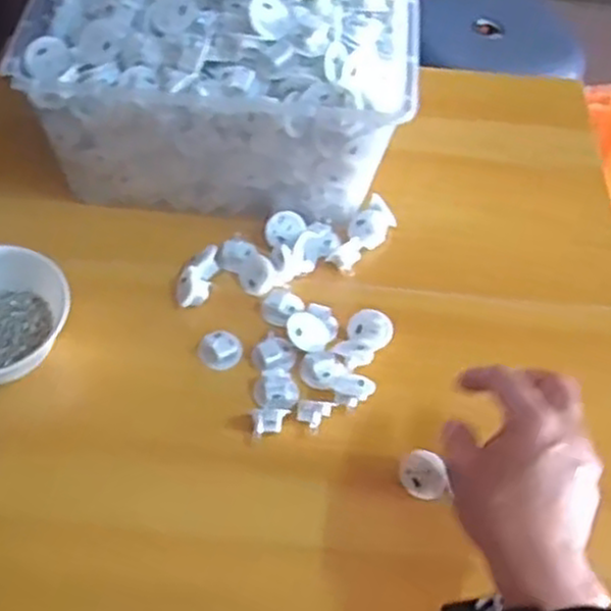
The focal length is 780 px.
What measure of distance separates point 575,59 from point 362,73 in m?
0.663

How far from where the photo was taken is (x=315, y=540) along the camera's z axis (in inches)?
20.13

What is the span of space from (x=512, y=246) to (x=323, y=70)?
247mm

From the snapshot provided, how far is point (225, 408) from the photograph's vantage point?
1.835 feet

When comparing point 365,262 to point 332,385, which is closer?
point 332,385

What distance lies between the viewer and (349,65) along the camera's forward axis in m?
0.569

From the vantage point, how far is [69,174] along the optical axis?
63.6 centimetres

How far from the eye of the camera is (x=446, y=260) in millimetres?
686

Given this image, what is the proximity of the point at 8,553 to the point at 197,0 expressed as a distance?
1.333 feet

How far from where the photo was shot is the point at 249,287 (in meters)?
0.625

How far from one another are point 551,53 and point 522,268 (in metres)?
0.569

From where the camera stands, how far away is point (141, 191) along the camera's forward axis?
2.121 feet

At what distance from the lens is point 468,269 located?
677 mm

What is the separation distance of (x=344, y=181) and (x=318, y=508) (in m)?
0.257

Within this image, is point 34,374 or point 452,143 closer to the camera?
point 34,374

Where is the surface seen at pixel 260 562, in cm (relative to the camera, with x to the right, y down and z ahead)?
(-2.9, 16.7, 49.8)

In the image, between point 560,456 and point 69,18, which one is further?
point 69,18

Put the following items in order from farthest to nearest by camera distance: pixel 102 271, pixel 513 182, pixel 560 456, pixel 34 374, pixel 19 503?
pixel 513 182, pixel 102 271, pixel 34 374, pixel 19 503, pixel 560 456

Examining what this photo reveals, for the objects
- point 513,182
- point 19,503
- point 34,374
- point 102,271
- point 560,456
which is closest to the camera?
point 560,456

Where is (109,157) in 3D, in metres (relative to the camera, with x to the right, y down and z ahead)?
(-0.159, -0.119, 0.622)

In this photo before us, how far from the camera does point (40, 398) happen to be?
557 millimetres

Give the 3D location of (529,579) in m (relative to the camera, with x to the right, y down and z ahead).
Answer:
(0.113, 0.139, 0.401)

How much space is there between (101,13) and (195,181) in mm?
144
